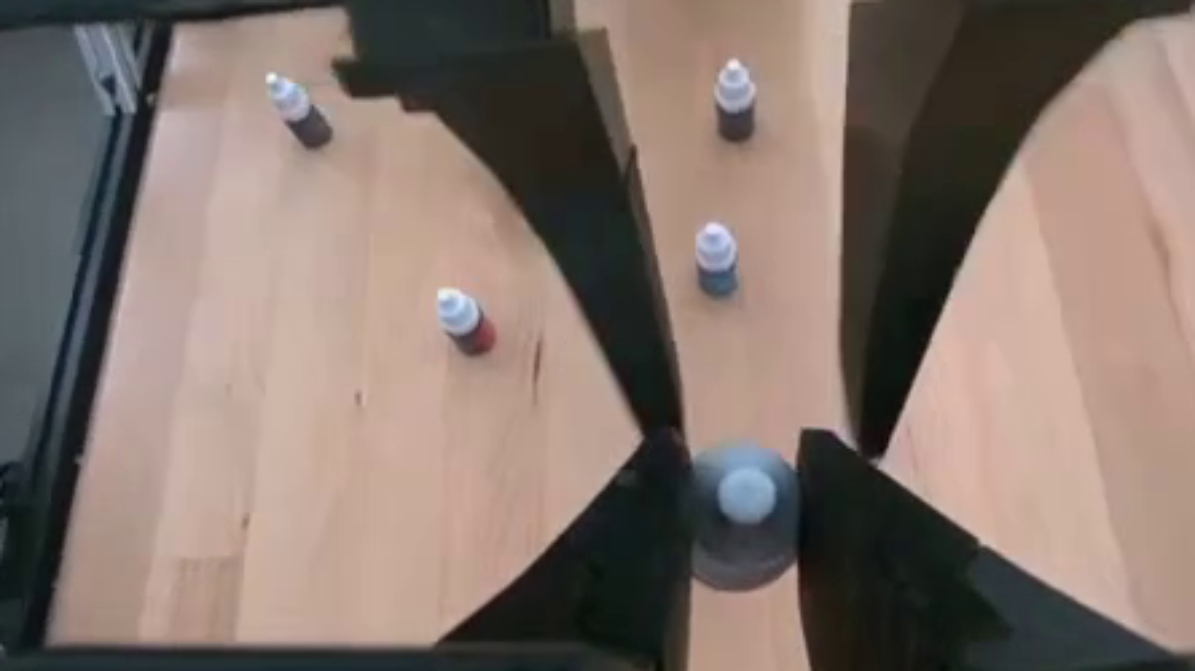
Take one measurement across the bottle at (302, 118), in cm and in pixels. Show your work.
Real size ≈ 4.8 cm
Edges: (271, 72), (323, 147)
Size in the image = √((323 − 271)² + (147 − 72)²) = 91 px
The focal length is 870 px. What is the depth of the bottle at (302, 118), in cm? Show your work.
Distance from the camera = focal length × real size ÷ size in the image = 870 × 4.8 ÷ 91 = 45.9 cm
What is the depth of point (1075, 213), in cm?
40.5
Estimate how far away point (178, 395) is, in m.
0.433
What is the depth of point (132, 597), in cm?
39.5
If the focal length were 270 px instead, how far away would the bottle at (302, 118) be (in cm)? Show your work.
Distance from the camera = focal length × real size ÷ size in the image = 270 × 4.8 ÷ 91 = 14.2 cm
